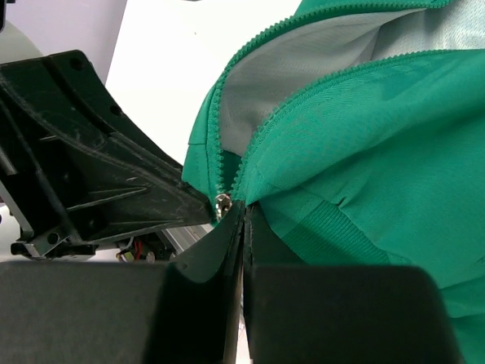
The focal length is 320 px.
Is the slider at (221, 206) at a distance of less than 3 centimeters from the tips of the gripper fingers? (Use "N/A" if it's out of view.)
Yes.
